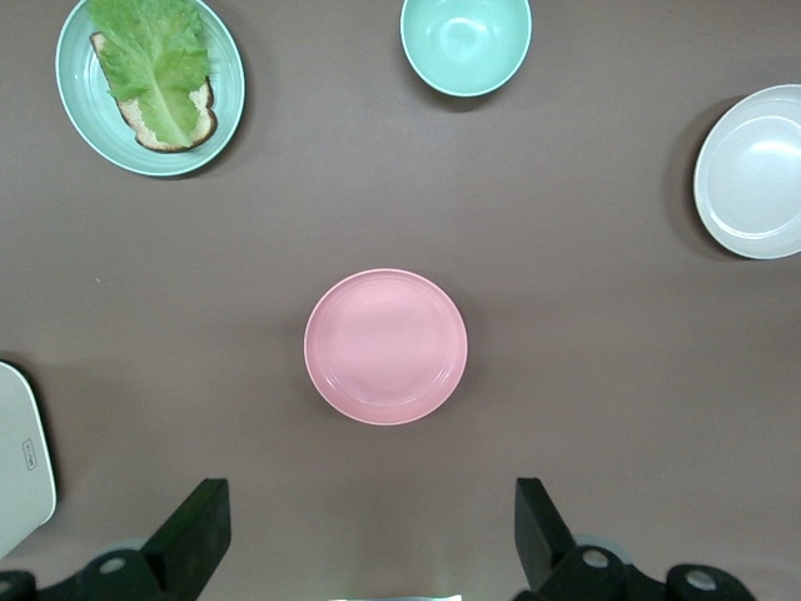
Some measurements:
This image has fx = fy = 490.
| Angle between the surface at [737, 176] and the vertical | 89 degrees |
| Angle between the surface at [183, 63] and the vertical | 64 degrees |
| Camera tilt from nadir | 11 degrees |
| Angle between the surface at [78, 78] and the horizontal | 14 degrees |
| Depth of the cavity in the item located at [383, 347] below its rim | 2.0 centimetres |
